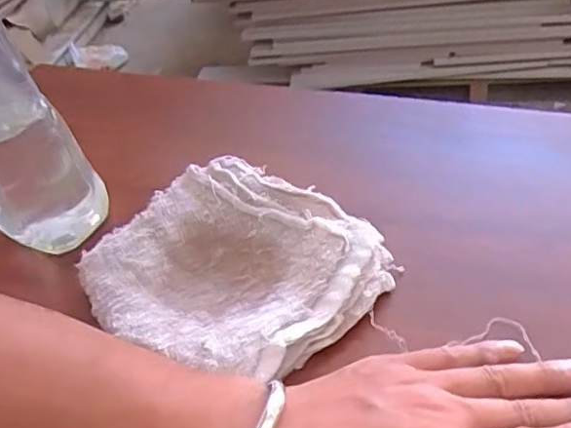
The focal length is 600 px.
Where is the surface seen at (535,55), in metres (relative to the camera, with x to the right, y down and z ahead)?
(0.785, -0.499, 1.895)

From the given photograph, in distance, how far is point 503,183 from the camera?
0.40 m

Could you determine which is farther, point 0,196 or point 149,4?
point 149,4

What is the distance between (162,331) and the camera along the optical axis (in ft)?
1.16

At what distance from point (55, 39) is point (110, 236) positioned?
198.6 centimetres

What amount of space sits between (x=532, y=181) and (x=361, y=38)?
1.54m

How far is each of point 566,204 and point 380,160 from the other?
128mm

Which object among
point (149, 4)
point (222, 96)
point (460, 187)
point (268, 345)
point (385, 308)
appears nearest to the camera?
point (268, 345)

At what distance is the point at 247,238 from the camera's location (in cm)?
38.9

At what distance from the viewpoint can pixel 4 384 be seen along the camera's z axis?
0.939 ft

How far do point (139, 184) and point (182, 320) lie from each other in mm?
167

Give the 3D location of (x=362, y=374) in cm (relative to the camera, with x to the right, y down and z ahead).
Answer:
(3.8, 7.8, 29.2)

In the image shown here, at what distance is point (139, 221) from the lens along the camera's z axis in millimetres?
397

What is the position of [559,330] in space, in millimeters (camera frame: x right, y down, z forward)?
(151, 64, 330)

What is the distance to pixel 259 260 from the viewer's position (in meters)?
0.38

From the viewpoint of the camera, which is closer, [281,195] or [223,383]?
[223,383]

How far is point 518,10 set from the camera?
179.4 centimetres

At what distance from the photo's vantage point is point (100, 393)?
0.925ft

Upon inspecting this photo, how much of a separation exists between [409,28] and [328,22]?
0.25m

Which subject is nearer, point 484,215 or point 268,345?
point 268,345

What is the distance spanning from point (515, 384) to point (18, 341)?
246mm

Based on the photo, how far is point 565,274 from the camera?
1.154 feet

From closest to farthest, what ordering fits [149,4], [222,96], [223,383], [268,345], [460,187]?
[223,383] → [268,345] → [460,187] → [222,96] → [149,4]
